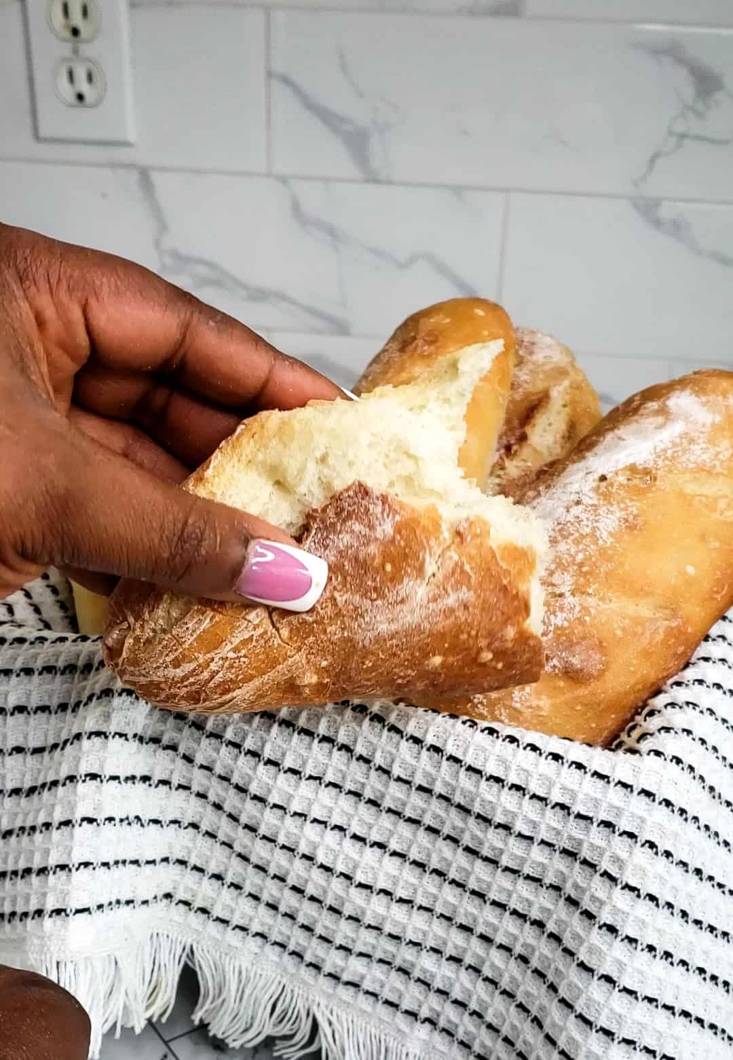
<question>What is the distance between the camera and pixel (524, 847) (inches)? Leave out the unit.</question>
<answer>14.2</answer>
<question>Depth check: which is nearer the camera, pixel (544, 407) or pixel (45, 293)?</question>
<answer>pixel (45, 293)</answer>
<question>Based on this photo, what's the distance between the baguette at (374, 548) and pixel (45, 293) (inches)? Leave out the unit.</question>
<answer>4.6</answer>
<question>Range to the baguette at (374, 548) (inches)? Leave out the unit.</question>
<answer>13.5</answer>
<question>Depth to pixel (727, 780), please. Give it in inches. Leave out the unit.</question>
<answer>14.4</answer>
